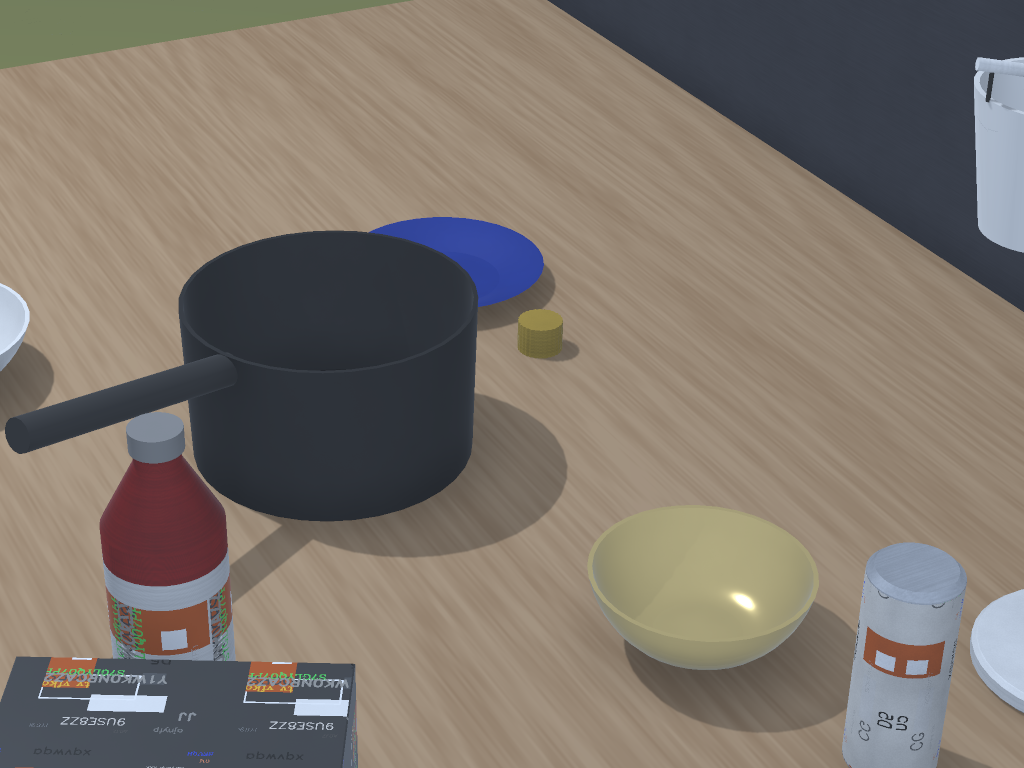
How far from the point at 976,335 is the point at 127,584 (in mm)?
756

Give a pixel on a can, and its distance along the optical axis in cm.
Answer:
[903,657], 107.4 cm

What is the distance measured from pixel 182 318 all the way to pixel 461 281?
0.20m

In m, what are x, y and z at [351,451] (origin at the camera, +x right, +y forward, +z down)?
(-0.103, 1.309, 0.043)

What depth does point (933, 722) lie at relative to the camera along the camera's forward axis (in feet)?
3.62

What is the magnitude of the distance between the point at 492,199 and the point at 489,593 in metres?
0.57

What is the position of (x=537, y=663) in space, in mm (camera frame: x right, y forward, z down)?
(15, 1213, 167)

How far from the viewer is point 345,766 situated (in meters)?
1.01

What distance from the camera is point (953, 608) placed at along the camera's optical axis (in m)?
1.06

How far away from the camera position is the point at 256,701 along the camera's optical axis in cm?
103.4

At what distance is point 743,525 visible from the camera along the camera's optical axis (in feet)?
4.15

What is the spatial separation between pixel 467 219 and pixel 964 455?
0.48m

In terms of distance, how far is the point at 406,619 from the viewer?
4.093 feet

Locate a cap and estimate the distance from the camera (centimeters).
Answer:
(540,333), 151.3 centimeters

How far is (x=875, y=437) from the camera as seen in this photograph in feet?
4.71

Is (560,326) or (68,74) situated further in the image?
(68,74)

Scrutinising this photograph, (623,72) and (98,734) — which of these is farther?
(623,72)

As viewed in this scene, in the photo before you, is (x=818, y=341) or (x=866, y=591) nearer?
(x=866, y=591)

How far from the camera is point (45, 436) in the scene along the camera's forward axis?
1.17 metres
